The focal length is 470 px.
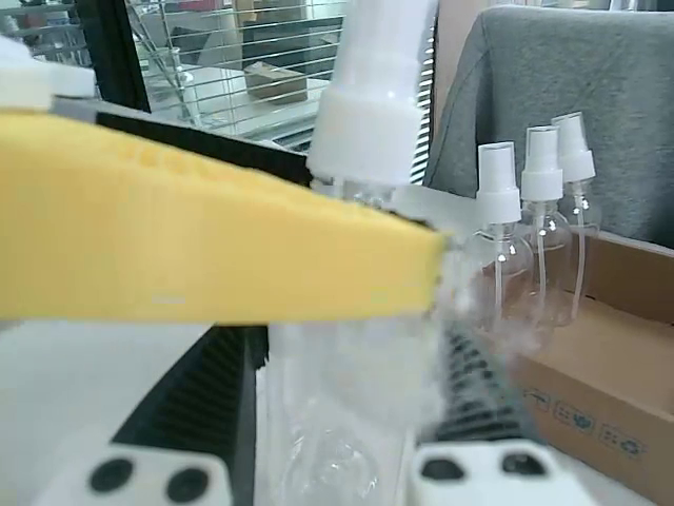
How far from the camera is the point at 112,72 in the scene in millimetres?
630

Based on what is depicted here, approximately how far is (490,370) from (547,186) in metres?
0.230

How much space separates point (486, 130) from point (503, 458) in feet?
1.706

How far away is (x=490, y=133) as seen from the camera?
1.784 ft

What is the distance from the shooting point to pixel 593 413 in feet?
0.779

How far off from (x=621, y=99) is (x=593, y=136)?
41 mm

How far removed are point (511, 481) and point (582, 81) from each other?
474mm

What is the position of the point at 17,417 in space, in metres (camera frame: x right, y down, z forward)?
(-0.212, 0.106, 0.305)

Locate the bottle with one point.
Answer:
(368,116)

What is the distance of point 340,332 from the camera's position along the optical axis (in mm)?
118

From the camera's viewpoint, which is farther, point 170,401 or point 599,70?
point 599,70

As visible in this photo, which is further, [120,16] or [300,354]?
[120,16]

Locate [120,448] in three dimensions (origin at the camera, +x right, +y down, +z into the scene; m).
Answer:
(-0.035, 0.031, 0.075)

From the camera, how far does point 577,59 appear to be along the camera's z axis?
0.450 metres

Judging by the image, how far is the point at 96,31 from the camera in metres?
0.600

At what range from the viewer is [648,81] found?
0.415m

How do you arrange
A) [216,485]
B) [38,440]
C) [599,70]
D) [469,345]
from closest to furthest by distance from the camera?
[216,485] < [469,345] < [38,440] < [599,70]

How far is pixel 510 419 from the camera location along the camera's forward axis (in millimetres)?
87
